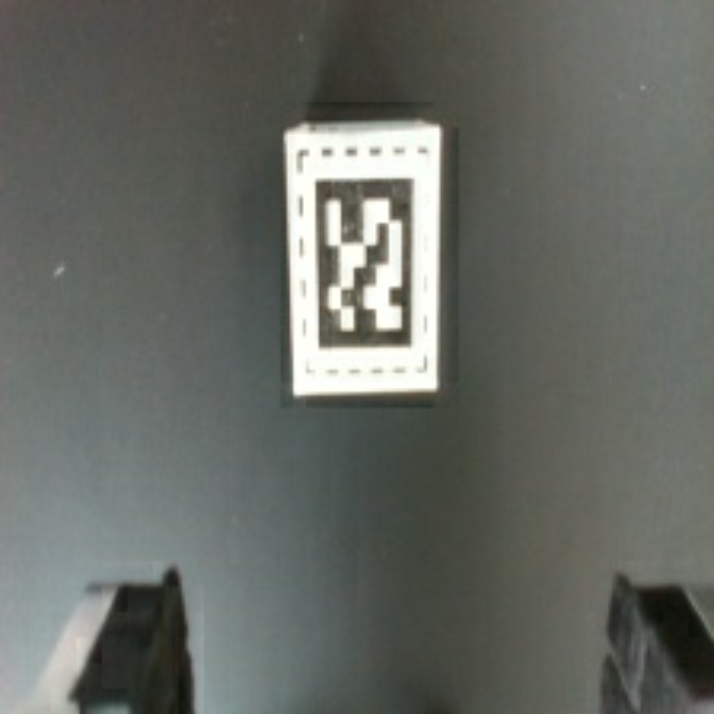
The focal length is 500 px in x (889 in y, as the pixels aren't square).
Prompt: Estimate the distance that separates the black-and-white tag located at column 368, row 266 and point column 313, row 412. (in centimetres) No need to be exact. Number only.
Response: 4

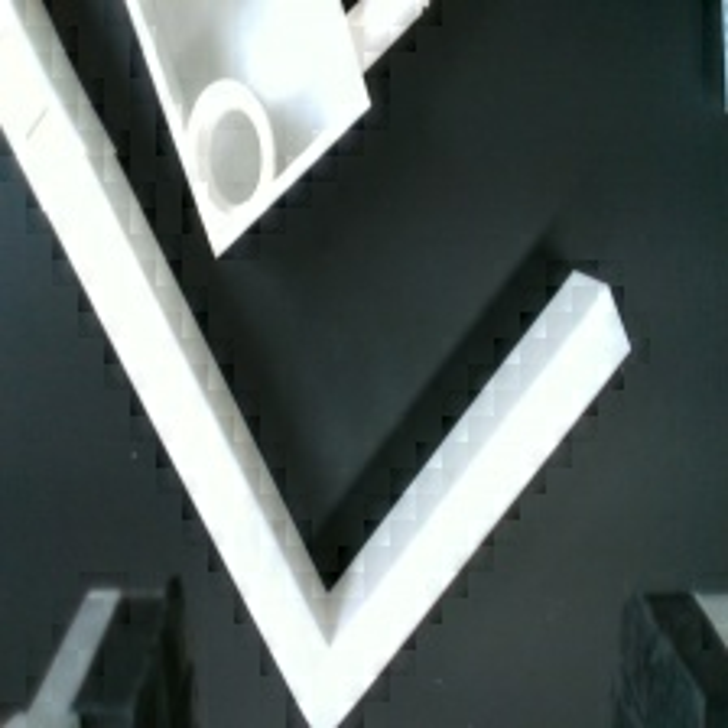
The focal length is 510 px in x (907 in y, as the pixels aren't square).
Prompt: Estimate the distance that separates the border wall located at column 196, row 359 and point column 368, row 622. (in centimetres) No need to be exact. Number only.
Response: 10

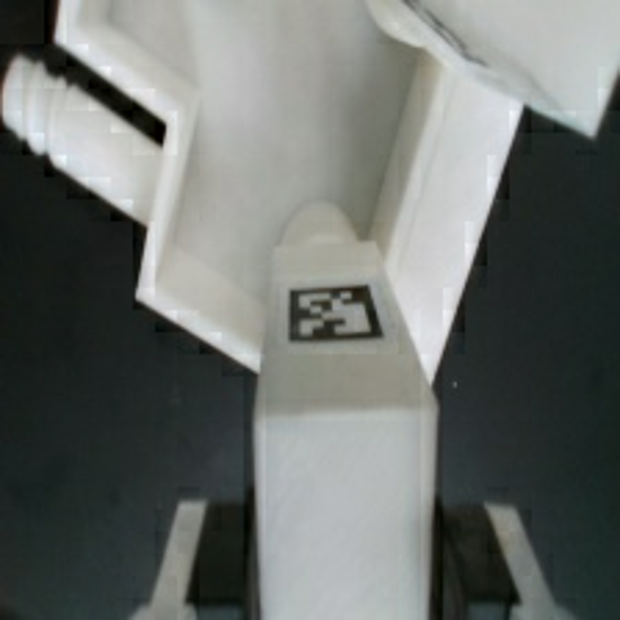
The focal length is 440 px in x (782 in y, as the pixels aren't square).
Prompt: Estimate the distance that separates the larger panel located at column 250, row 195 and point column 477, row 416. (in centimetres) No need to be exact. Number only.
Response: 10

